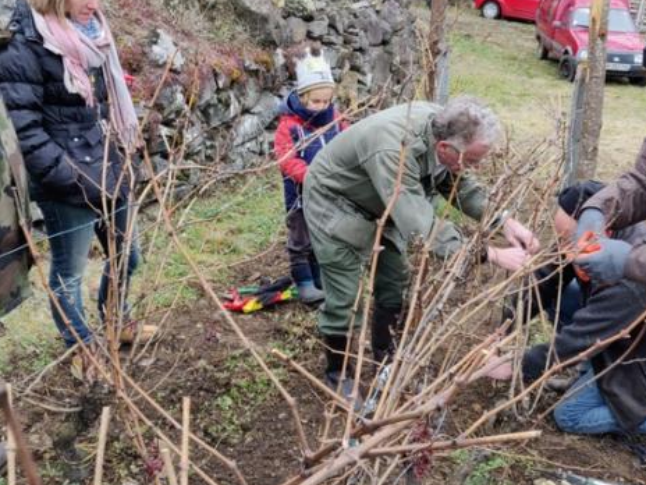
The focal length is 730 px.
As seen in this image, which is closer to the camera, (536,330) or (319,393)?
(319,393)

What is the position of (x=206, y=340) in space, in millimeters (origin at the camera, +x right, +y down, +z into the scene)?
(-594, 499, 3711)

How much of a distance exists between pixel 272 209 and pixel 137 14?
2.04 m

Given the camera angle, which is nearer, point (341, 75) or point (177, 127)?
point (177, 127)

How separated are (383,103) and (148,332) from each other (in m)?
5.43

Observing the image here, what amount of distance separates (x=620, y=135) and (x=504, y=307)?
22.7 feet

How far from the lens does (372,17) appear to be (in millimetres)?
8982

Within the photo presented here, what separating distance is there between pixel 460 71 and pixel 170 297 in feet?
30.7

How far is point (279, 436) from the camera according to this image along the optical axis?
3.01 m

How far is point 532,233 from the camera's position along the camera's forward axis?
2.81 metres

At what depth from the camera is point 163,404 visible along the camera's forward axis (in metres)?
3.19

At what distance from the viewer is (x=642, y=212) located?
261 centimetres

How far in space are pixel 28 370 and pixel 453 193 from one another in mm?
2081

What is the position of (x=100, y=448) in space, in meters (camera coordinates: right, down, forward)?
(-0.30, 0.28, 0.98)

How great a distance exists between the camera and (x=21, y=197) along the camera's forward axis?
2047mm

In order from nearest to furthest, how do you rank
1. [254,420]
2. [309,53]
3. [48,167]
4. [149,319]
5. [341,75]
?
[48,167] → [254,420] → [149,319] → [309,53] → [341,75]

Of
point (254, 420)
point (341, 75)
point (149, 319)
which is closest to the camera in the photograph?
point (254, 420)

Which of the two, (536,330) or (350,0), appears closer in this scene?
(536,330)

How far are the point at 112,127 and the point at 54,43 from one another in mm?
359

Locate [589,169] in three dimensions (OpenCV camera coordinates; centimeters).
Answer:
(181, -50, 504)

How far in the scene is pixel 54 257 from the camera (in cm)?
287

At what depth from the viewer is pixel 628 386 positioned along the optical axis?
295 centimetres

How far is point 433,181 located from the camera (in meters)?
2.80
